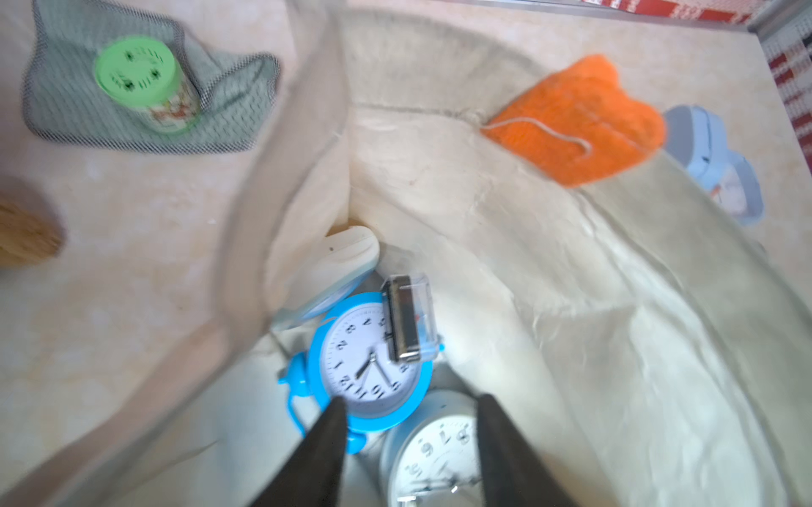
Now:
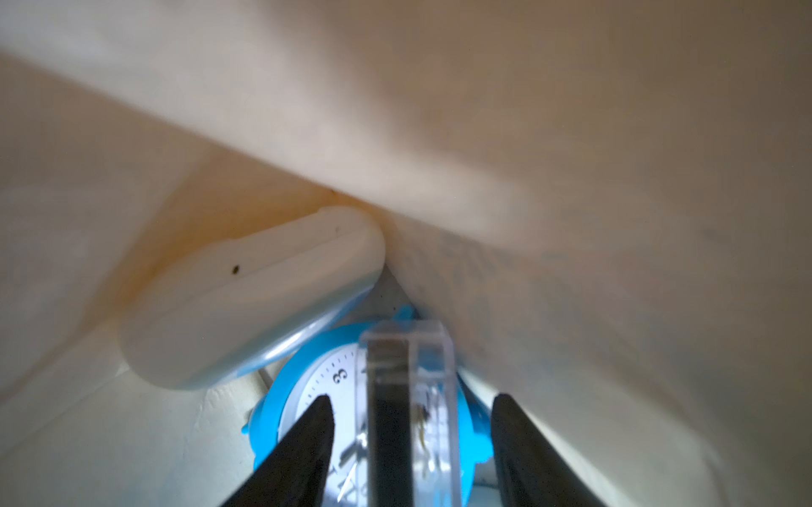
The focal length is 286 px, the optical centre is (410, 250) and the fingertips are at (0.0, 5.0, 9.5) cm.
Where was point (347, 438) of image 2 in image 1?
[359, 363]
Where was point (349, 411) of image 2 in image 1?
[359, 347]
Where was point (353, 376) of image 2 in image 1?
[359, 327]
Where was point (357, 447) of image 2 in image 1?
[369, 363]
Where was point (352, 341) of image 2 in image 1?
[358, 305]
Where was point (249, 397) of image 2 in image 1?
[278, 362]
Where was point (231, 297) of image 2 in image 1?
[328, 262]
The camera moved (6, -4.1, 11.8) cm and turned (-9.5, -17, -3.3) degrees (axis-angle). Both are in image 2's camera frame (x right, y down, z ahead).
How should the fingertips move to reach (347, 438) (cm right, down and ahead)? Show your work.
Same point in image 1: (359, 363)
Lens distortion: small
Without the rotation = (359, 363) rotated by (9.5, 17, 3.3) degrees = (440, 309)
Parallax in y = 309 - 438 = -129 px
Pixels from centre = 309 - 250 = 59 px
Depth = (focal length * move down - pixels from centre * move ahead) / parallax = (286 * (-4.1) - 59 * 11.8) / (-129) = (-1172.6 - 696.2) / (-129) = -1868.8 / (-129) = 14.5 cm
Right of the camera: about -3.2 cm
Down from the camera: about 9.0 cm
Offset = (right, down, depth) - fingertips = (-3.2, 9.0, 14.5) - (0.0, 5.0, 9.5) = (-3.2, 4.0, 5.0) cm
Between the fingers? no
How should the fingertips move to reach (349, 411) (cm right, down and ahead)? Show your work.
Same point in image 1: (359, 347)
Lens distortion: small
Without the rotation = (359, 347) rotated by (9.5, 17, 3.3) degrees = (441, 295)
Parallax in y = 295 - 411 = -116 px
Pixels from centre = 295 - 250 = 45 px
Depth = (focal length * move down - pixels from centre * move ahead) / parallax = (286 * (-4.1) - 45 * 11.8) / (-116) = (-1172.6 - 531) / (-116) = -1703.6 / (-116) = 14.7 cm
Right of the camera: about -3.1 cm
Down from the camera: about 7.8 cm
Offset = (right, down, depth) - fingertips = (-3.1, 7.8, 14.7) - (0.0, 5.0, 9.5) = (-3.1, 2.8, 5.2) cm
Between the fingers? no
